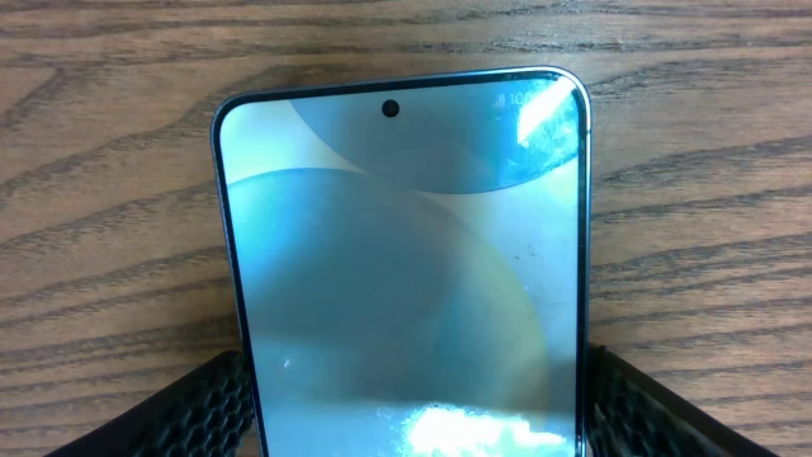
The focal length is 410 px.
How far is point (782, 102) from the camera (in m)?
0.084
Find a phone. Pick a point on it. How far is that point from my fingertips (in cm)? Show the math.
Where the fingertips would meet: at (402, 375), depth: about 9.5 cm
Phone: at (404, 183), depth: about 8.1 cm
Ahead = object depth - fingertip depth = 8.1 - 9.5 = -1.4 cm
Right of the fingertips: about 0.0 cm
Down from the fingertips: about -4.3 cm
Straight-line distance = sqrt(ahead^2 + right^2 + down^2) = sqrt((-1.4)^2 + 0.0^2 + (-4.3)^2) = 4.5 cm
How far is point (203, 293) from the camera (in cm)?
10.0
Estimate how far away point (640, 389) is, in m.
0.074
